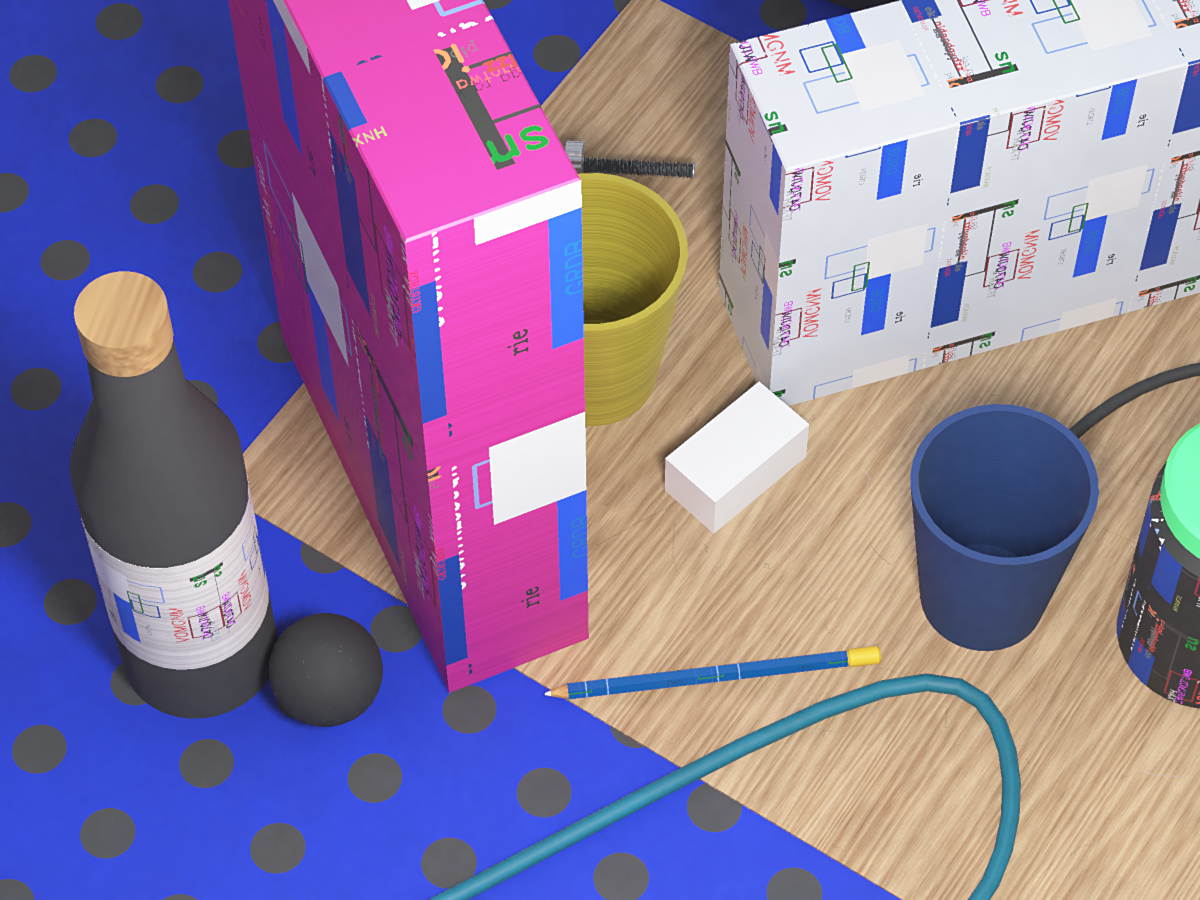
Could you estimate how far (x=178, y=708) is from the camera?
1.21 meters

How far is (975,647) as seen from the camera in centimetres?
122.5

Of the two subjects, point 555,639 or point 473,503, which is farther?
point 555,639

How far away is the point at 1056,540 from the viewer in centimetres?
121.1

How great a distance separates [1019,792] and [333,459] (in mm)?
302

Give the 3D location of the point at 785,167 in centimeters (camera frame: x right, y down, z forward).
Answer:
(6.7, -10.1, 114.9)

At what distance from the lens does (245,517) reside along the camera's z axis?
1.13 meters

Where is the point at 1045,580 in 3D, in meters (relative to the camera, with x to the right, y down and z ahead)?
(0.163, 0.048, 1.174)

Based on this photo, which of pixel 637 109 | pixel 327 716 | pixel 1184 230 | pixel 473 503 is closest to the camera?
pixel 473 503

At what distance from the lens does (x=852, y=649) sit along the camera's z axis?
122.1cm

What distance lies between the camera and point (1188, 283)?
130.5 centimetres

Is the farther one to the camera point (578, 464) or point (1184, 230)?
point (1184, 230)

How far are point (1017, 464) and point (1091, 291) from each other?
113 mm

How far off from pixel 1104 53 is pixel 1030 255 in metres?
0.10

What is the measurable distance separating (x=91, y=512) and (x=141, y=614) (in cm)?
6.2

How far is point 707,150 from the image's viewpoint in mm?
1355

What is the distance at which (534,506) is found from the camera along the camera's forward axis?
1131 mm
